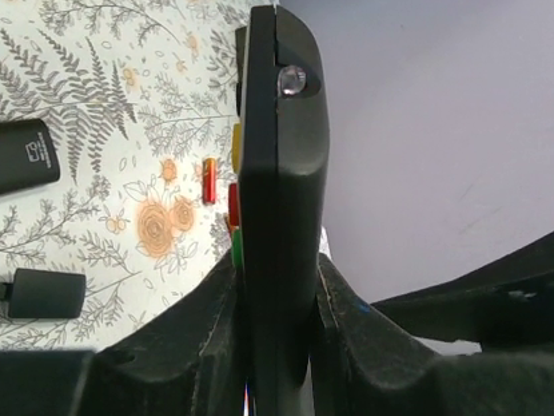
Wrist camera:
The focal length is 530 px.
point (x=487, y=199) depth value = 70 centimetres.
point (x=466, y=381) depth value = 3 centimetres.
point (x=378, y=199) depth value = 76 centimetres.
